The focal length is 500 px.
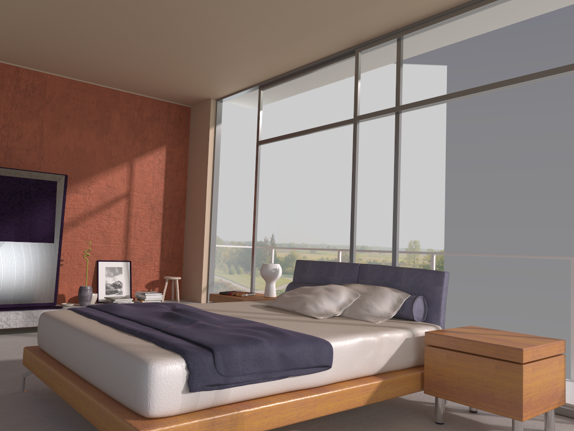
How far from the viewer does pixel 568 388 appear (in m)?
3.82

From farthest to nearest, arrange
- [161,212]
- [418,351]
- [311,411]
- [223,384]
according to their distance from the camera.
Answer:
[161,212], [418,351], [311,411], [223,384]

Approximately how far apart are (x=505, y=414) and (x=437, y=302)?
102 cm

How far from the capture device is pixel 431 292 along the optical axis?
3.71 m

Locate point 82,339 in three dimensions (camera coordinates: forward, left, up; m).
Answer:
(2.71, 1.11, -0.67)

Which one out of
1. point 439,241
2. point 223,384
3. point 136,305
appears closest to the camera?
point 223,384

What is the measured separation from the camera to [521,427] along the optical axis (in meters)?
2.75

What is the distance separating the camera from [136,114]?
22.9ft

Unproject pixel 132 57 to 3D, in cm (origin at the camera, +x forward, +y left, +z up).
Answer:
(565, 175, 179)

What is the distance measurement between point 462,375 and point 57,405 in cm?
255

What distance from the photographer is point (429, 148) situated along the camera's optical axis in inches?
953

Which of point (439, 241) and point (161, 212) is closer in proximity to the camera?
point (161, 212)

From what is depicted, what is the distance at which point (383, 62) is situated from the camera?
5519mm

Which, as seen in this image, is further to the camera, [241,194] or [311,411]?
[241,194]

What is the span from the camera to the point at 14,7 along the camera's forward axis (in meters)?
4.54

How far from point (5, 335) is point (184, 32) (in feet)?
12.5

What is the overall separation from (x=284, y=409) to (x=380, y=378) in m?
0.76

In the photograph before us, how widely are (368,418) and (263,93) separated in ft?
15.5

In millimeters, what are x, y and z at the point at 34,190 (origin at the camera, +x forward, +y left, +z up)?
(5740, 2907, 288)

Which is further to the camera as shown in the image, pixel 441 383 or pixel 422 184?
pixel 422 184

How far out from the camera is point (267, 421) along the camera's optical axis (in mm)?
2404

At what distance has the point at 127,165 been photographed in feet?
22.6

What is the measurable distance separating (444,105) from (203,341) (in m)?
24.2
